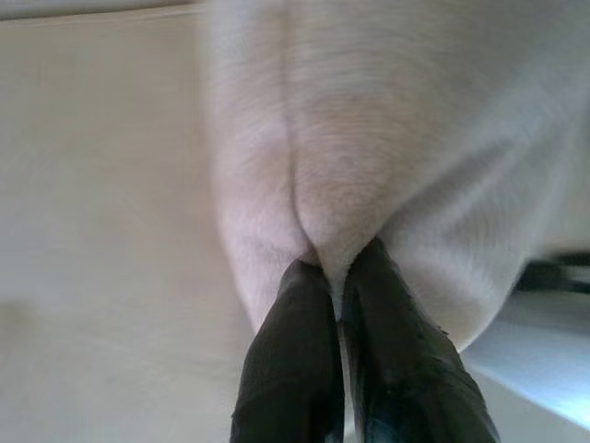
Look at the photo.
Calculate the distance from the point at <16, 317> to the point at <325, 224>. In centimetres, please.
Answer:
37.4
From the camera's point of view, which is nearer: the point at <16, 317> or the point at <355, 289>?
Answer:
point at <355, 289>
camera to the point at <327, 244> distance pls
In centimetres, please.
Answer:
7.5
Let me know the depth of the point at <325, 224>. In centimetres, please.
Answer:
7.5
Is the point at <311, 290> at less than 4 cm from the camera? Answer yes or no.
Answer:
No.
